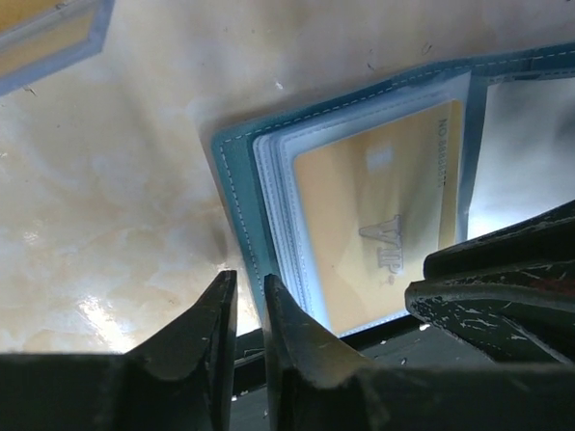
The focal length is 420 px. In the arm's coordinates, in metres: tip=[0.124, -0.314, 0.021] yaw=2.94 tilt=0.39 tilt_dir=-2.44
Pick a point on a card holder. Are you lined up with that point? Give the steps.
Card holder: at (259, 147)
Going straight down, the gripper lands at: (241, 270)
Error right in the image ≈ 0.004 m
Error up in the image ≈ 0.051 m
Image right, in the arm's axes = (cos(yaw), sin(yaw)) = (cos(2.94), sin(2.94)) = (-0.980, 0.200)
Image up, in the arm's axes = (-sin(yaw), cos(yaw)) = (-0.200, -0.980)
Move = error right × image right + error up × image up = 0.004 × (-0.980, 0.200) + 0.051 × (-0.200, -0.980) = (-0.014, -0.049) m
Goal = tip + move = (0.124, -0.314) + (-0.014, -0.049) = (0.110, -0.363) m
Length of the move = √((-0.014)² + (-0.049)²) = 0.051 m
Lined up (within 0.02 m)? 0.051 ≥ 0.02, so no
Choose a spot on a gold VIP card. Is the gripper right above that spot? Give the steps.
Gold VIP card: at (377, 180)
Going straight down, the gripper lands at: (241, 270)
Error right in the image ≈ 0.042 m
Error up in the image ≈ 0.038 m
Image right, in the arm's axes = (cos(yaw), sin(yaw)) = (cos(2.94), sin(2.94)) = (-0.980, 0.200)
Image up, in the arm's axes = (-sin(yaw), cos(yaw)) = (-0.200, -0.980)
Move = error right × image right + error up × image up = 0.042 × (-0.980, 0.200) + 0.038 × (-0.200, -0.980) = (-0.049, -0.029) m
Goal = tip + move = (0.124, -0.314) + (-0.049, -0.029) = (0.075, -0.343) m
Length of the move = √((-0.049)² + (-0.029)²) = 0.057 m
Lined up (within 0.02 m)? 0.057 ≥ 0.02, so no
